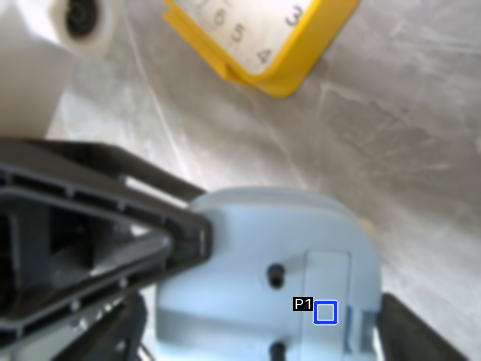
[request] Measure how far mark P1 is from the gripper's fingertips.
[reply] 1.0 inches
